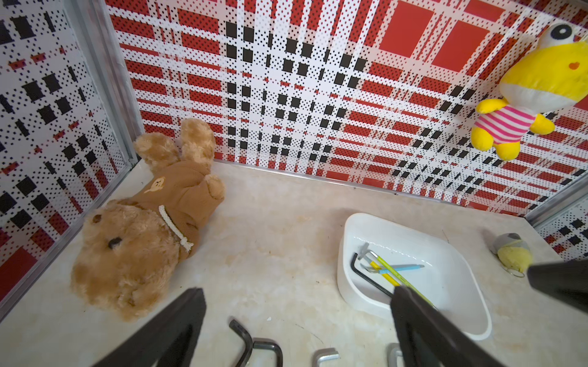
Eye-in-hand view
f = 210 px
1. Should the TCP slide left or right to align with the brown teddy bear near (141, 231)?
Left
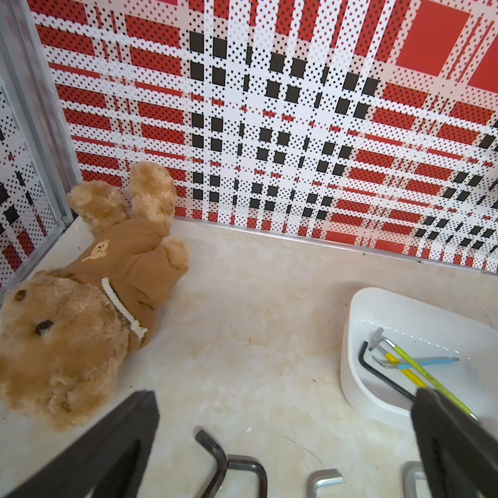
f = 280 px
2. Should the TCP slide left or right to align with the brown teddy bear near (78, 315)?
Left
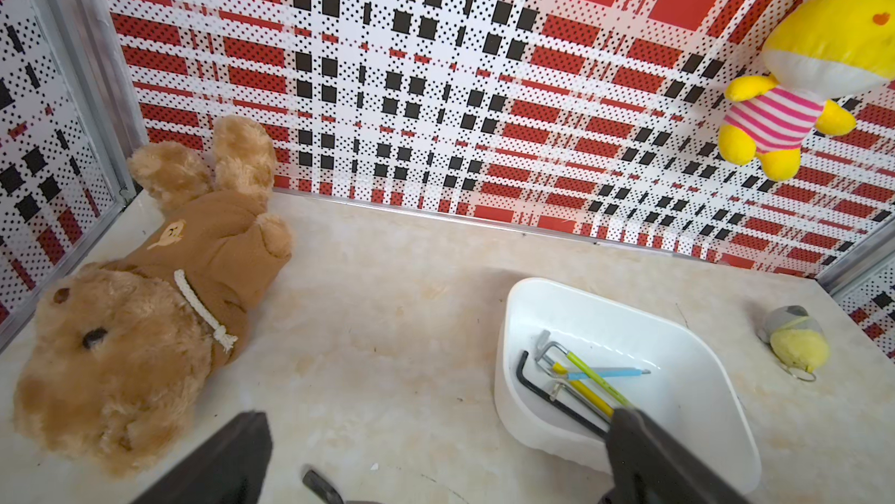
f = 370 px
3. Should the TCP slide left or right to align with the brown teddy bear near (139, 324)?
Left
